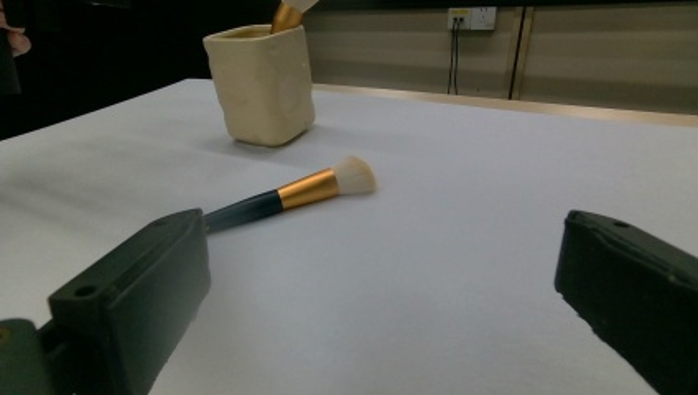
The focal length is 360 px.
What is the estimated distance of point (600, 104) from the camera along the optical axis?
1.300m

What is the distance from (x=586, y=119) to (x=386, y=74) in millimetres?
1299

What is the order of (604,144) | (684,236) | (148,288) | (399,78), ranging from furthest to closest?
(399,78) > (604,144) > (684,236) > (148,288)

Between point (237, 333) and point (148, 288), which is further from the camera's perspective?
point (237, 333)

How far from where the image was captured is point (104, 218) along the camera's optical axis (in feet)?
0.947

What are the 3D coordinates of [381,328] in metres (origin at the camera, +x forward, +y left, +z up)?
(0.182, -0.017, -0.067)

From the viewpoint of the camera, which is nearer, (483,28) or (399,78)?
(483,28)

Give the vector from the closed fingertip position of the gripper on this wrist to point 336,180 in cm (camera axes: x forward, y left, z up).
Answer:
(16.8, 1.8, 1.9)

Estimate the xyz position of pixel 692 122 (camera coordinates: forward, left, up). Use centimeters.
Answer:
(39.4, -38.1, 8.2)

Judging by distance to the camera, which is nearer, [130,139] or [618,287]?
[618,287]

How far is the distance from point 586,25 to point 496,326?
141.4 centimetres

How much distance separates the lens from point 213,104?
52.2 centimetres

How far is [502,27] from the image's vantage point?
4.282 ft

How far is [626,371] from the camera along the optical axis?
15.3cm

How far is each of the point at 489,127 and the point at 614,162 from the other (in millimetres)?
117

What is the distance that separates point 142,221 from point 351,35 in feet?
4.881

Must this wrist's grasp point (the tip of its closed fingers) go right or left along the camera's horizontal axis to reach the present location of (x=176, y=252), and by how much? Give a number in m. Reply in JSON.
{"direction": "left", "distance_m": 0.044}

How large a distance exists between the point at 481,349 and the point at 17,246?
0.328 meters

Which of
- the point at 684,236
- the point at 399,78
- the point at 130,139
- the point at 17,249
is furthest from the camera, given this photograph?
the point at 399,78

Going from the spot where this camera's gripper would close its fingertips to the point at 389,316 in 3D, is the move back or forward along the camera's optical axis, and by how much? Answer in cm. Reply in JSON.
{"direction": "forward", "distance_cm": 7.5}

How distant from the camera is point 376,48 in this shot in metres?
1.549

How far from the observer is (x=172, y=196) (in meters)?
0.309

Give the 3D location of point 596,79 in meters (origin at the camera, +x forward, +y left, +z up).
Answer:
(1.266, -0.886, 0.417)

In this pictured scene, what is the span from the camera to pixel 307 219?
26.5 cm

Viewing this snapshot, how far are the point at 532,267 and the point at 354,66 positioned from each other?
5.138ft

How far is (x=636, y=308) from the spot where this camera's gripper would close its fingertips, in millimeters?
66

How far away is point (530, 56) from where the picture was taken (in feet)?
4.344
